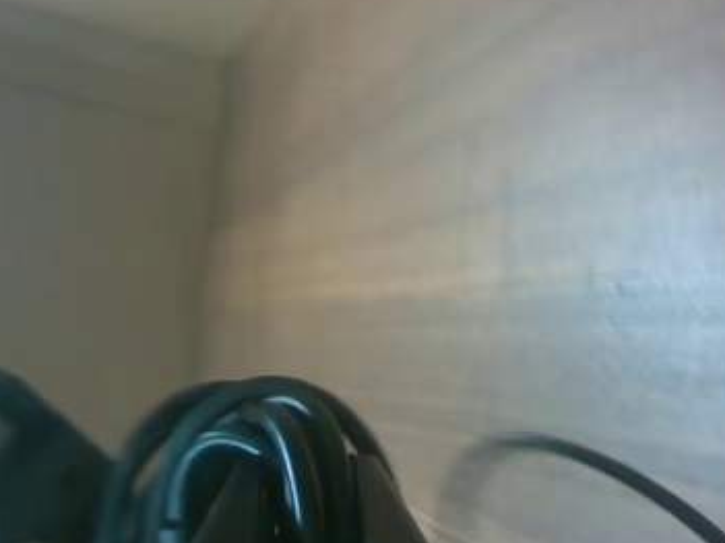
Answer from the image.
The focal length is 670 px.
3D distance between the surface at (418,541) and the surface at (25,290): 89 cm.
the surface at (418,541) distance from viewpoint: 7 cm.
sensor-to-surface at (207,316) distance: 90 cm.
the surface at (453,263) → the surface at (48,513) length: 30 cm.
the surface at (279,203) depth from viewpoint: 71 cm.
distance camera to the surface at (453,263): 43 cm.
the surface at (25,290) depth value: 84 cm.
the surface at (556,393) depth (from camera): 34 cm.
